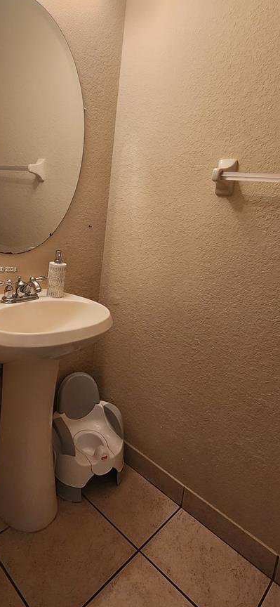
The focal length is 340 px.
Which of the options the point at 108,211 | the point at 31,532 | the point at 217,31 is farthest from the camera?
the point at 108,211

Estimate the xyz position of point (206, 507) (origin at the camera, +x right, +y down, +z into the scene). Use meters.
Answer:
(0.23, 0.71, 1.28)

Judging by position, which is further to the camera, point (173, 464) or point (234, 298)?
point (173, 464)

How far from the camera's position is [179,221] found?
1.17 meters

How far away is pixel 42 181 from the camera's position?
115cm

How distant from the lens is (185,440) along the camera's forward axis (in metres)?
1.30

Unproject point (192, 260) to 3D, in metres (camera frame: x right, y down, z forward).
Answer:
(0.18, -0.15, 1.16)

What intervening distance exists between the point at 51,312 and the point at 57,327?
0.19 ft

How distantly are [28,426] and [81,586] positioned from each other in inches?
18.2

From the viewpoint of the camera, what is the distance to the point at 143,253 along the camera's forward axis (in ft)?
4.28

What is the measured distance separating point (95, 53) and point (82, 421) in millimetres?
1408

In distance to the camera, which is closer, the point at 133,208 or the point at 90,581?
the point at 90,581

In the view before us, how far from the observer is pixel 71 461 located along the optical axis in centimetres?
127

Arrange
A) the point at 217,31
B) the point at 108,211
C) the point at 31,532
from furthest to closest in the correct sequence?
the point at 108,211
the point at 31,532
the point at 217,31

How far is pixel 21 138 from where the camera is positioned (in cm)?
106

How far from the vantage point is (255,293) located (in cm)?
103

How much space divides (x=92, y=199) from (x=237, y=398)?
898 mm

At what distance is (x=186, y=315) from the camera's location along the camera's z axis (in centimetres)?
122

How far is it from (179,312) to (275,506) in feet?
2.13

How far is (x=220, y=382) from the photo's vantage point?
117 cm

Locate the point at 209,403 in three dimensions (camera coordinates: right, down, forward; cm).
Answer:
(23, 33, 121)

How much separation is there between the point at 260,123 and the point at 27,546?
1.46m
